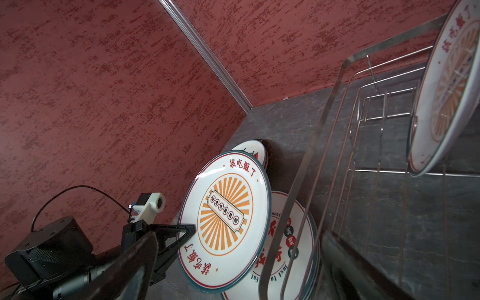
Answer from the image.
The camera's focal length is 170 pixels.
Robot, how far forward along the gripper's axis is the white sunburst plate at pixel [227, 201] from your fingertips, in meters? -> 0.158 m.
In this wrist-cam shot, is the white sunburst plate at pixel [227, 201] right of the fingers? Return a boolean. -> False
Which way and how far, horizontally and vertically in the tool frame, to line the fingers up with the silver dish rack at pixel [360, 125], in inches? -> 10.2 in to the right and 1.3 in down.
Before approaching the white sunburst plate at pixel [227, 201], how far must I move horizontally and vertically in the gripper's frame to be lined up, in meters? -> 0.014 m to the left and 0.124 m down.
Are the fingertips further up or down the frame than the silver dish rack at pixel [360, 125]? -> Down.
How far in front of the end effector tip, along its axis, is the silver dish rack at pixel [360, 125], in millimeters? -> 263 mm.
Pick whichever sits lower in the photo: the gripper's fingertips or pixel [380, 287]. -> Pixel [380, 287].
